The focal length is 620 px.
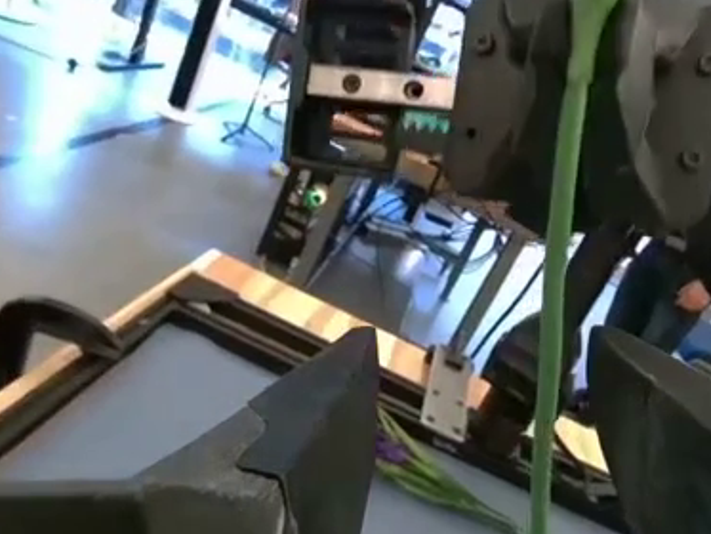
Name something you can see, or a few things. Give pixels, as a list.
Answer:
- green stem (559, 229)

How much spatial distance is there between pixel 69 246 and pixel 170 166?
109.8 cm

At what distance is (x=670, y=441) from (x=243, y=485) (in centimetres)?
5.2

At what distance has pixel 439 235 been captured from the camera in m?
3.50

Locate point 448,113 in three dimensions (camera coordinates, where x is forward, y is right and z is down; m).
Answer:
(0.188, 0.029, -0.047)

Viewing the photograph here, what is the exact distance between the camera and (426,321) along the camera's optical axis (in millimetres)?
2737

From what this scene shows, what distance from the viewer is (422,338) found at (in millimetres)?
2590

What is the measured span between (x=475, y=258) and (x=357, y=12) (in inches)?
135.16

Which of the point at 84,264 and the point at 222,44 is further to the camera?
the point at 222,44

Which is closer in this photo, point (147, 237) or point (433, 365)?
point (433, 365)

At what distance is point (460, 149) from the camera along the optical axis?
17.6cm

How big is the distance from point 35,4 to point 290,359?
4.82 metres

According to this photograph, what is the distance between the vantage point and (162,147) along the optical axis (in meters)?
3.53

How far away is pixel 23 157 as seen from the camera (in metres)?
2.78

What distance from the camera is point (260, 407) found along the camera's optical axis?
3.05 inches

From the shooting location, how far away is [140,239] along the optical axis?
8.404 feet

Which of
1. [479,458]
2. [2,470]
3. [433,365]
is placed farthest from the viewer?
[433,365]

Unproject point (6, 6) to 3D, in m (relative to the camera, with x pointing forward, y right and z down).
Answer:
(4.357, -2.321, -1.750)
